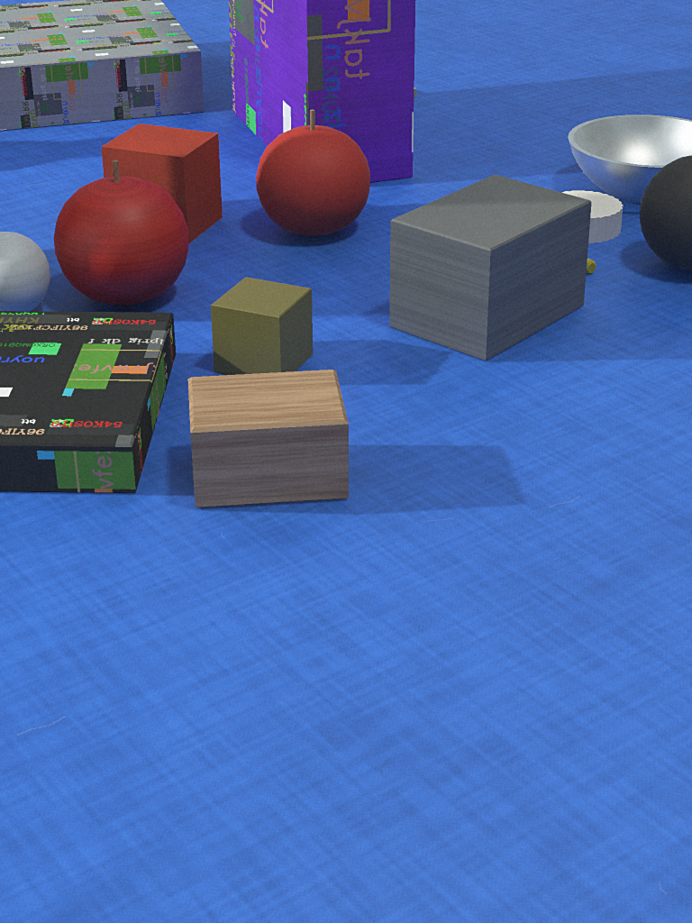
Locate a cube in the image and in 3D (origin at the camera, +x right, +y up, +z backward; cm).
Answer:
(261, 328), at (-3.6, 5.6, -66.0)

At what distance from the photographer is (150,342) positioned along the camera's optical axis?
65.8 cm

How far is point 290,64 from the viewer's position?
2.854 ft

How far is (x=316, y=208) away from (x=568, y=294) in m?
0.14

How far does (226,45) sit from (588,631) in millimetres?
745

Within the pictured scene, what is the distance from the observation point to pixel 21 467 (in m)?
0.59

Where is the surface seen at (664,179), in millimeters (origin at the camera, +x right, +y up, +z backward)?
(154, 136, -751)

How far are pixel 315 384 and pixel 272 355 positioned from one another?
0.241ft

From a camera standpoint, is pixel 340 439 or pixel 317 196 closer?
pixel 340 439

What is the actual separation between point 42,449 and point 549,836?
0.25 metres

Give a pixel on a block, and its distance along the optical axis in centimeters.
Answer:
(268, 438), 57.0 centimeters

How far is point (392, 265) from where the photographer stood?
2.307 feet

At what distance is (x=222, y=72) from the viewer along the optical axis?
108.3 cm

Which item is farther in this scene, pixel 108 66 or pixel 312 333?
pixel 108 66

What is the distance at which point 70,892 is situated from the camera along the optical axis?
16.32 inches

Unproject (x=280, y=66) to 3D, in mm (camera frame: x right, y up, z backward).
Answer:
(-37, 226, -888)

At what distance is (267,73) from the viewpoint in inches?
36.07

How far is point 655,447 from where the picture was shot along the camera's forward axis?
62.1 cm

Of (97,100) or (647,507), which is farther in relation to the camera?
(97,100)
